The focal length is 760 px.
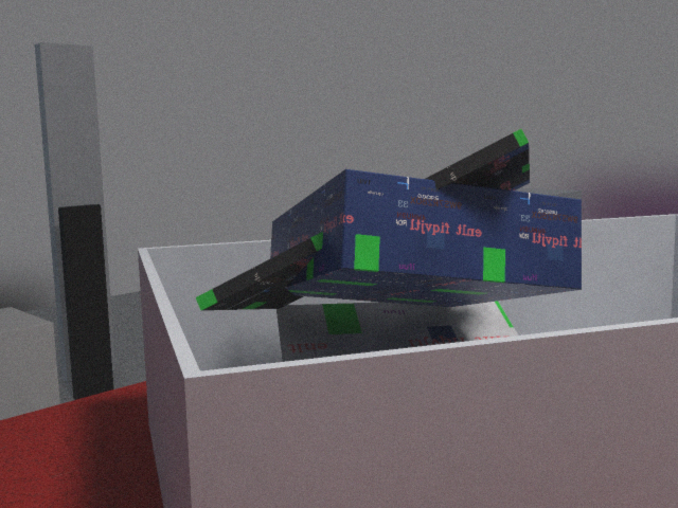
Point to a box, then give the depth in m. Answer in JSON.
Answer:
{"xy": [431, 241], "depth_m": 0.485}

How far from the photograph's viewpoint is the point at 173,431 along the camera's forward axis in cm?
40.8

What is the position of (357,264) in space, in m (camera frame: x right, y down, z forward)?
(0.011, 0.006, 0.468)

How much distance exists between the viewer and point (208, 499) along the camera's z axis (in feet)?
1.084

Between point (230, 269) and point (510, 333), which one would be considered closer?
point (510, 333)

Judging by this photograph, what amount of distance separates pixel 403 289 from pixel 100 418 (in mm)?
358

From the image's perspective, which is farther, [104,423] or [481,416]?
[104,423]

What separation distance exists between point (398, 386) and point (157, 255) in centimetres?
40.1

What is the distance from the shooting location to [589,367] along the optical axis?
381 millimetres

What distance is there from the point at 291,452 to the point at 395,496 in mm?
58

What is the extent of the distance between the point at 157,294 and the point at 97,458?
23.5 cm

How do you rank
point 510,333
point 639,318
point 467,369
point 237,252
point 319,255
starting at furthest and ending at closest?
point 639,318 → point 237,252 → point 510,333 → point 319,255 → point 467,369

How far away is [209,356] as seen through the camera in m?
0.724

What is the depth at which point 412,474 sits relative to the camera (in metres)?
0.359

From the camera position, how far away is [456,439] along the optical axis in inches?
14.31

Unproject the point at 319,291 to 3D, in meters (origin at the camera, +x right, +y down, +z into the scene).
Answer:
(-0.016, 0.030, 0.611)

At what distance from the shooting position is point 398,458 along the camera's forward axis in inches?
14.01

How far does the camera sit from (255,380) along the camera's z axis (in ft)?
1.080
